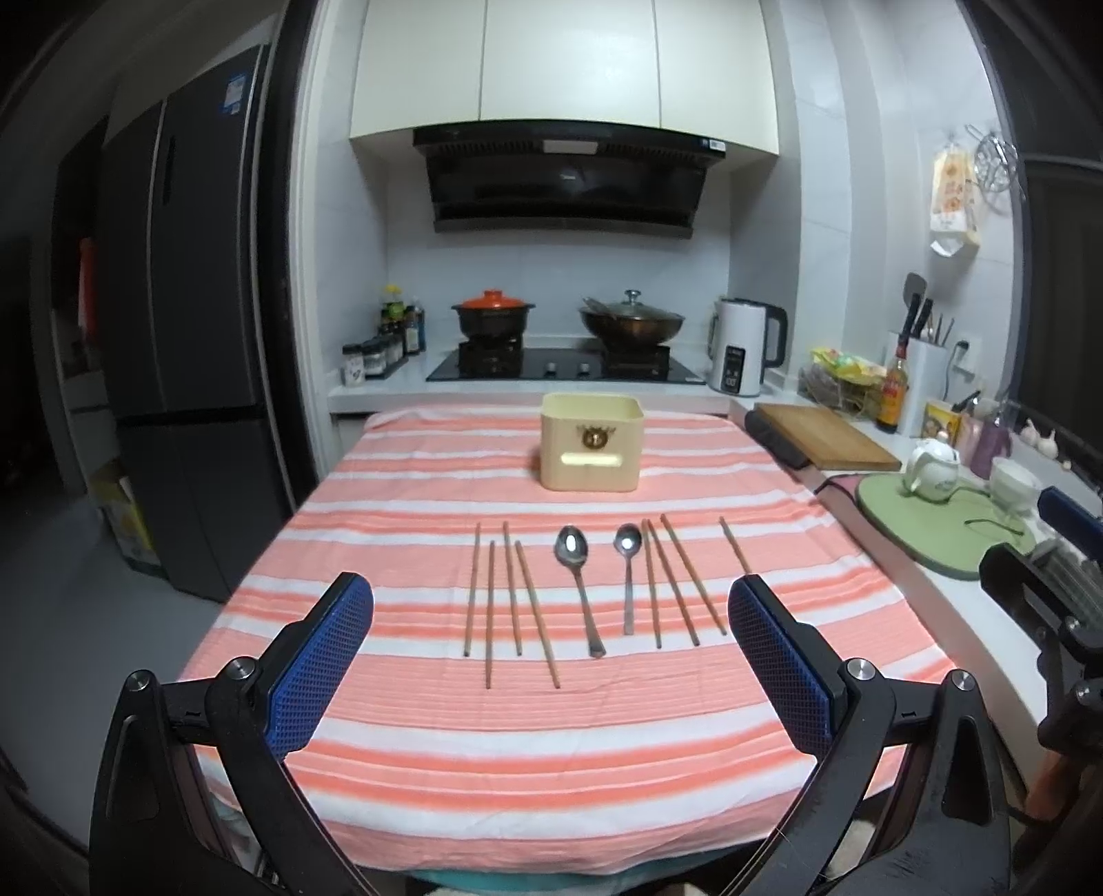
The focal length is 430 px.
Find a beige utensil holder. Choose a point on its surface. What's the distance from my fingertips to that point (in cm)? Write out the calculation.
Where the fingertips would meet: pixel (546, 567), depth ≈ 13.1 cm
Beige utensil holder: pixel (591, 437), depth ≈ 64.6 cm
Forward = object depth - fingertip depth = 64.6 - 13.1 = 51.5 cm
Right of the fingertips ≈ 6.8 cm
Down from the fingertips ≈ -6.3 cm
Total distance = sqrt(forward^2 + right^2 + down^2) = sqrt(51.5^2 + 6.8^2 + (-6.3)^2) = 52.3 cm
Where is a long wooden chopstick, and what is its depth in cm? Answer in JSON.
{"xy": [668, 527], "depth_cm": 58.8}
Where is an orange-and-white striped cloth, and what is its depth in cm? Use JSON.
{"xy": [656, 754], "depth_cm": 27.6}
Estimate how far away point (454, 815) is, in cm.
22.6
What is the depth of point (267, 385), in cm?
89.3
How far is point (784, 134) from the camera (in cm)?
84.4
